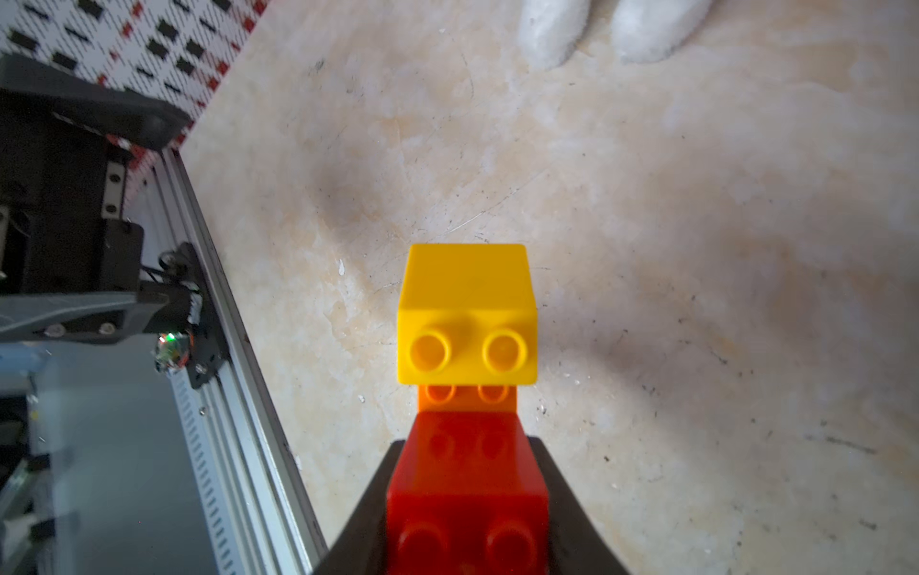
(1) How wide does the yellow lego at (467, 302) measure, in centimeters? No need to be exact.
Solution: 3 centimeters.
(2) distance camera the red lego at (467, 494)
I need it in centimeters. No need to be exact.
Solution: 6 centimeters.
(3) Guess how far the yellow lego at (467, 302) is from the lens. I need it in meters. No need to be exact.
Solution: 0.08 meters.
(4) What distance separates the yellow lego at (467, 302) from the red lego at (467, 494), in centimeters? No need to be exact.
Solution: 4 centimeters.
